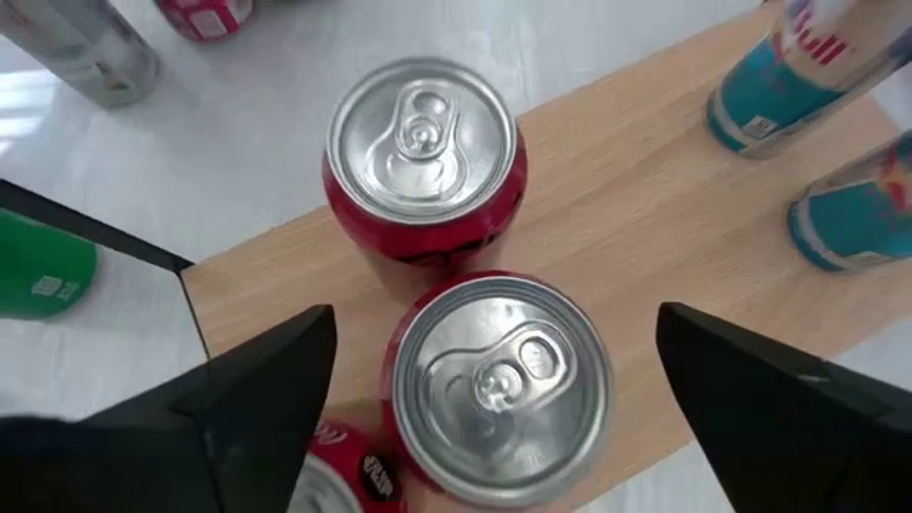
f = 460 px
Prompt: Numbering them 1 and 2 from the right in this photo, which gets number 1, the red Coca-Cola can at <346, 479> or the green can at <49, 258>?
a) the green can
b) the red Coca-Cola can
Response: b

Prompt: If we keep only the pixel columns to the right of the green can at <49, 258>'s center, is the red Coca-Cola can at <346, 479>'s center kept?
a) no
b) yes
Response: b

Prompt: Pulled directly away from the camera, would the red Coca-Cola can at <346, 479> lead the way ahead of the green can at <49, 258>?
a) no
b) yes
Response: a

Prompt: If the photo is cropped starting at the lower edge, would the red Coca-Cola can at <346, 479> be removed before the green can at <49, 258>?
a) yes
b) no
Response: a

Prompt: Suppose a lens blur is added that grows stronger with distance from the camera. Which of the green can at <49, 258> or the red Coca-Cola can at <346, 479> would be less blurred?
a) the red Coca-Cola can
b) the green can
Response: a

